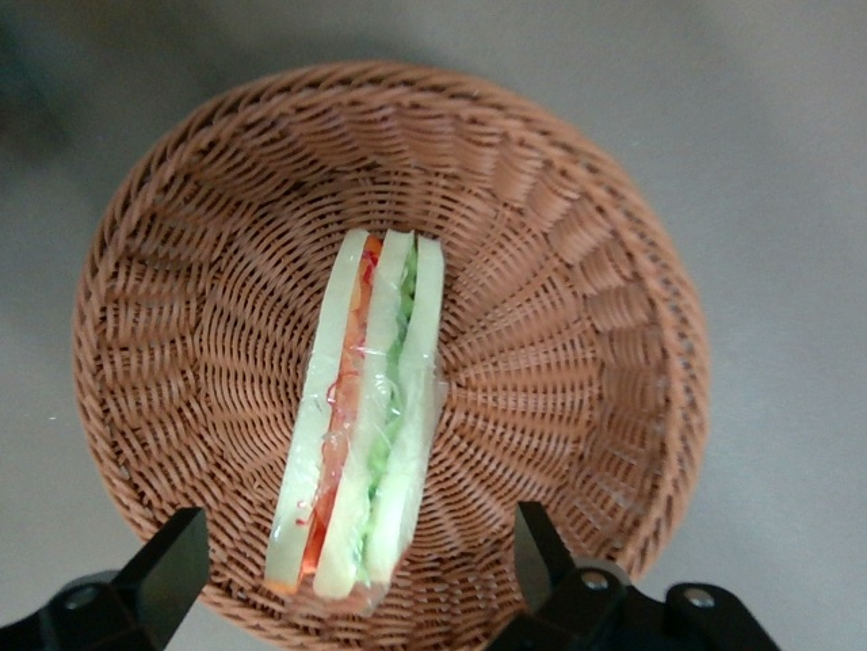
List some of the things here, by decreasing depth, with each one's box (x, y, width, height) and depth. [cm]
brown wicker basket: [73, 62, 634, 588]; 26.3 cm
wrapped sandwich: [264, 229, 180, 377]; 19.5 cm

